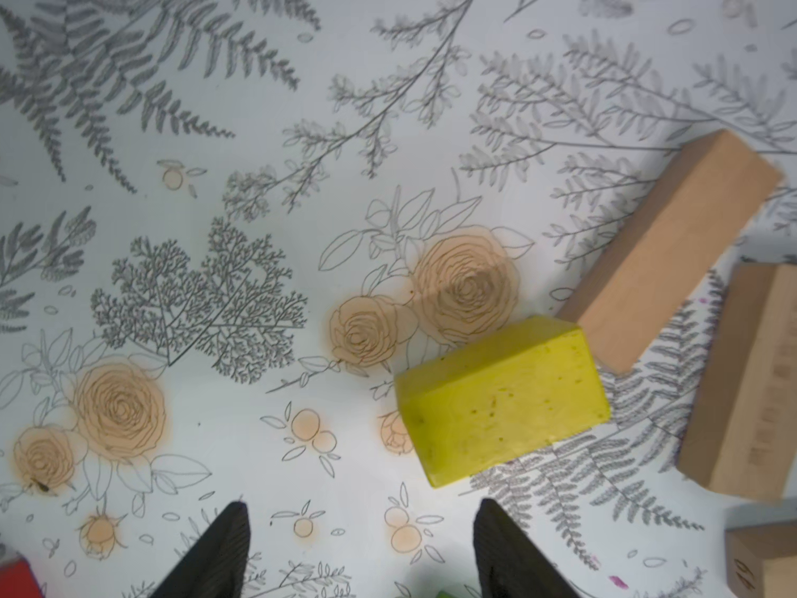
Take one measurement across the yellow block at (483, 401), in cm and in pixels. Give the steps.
Real size ≈ 5.9 cm
Endpoints: (408, 432), (592, 359)
Size in the image = sqrt((592 - 408)^2 + (432 - 359)^2) = 198 px
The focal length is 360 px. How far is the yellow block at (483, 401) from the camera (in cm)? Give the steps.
Distance from the camera = focal length * real size / size in the image = 360 * 5.9 / 198 = 10.7 cm
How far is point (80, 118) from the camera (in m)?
0.13
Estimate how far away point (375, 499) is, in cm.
14.7
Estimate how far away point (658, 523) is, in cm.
14.1
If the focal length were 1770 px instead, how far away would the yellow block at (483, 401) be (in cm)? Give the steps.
Distance from the camera = focal length * real size / size in the image = 1770 * 5.9 / 198 = 52.7 cm
